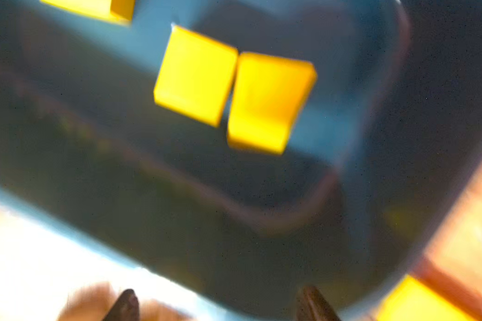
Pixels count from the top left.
Q: Would moving the yellow cube at (x=197, y=70) a bit to the right, as the camera sees it, bring it sideways closer to the small yellow block at (x=274, y=82)?
A: Yes
Q: If I drag the small yellow block at (x=274, y=82) straight toward the yellow cube at (x=197, y=70), which way does it move in the image, right or left?
A: Left
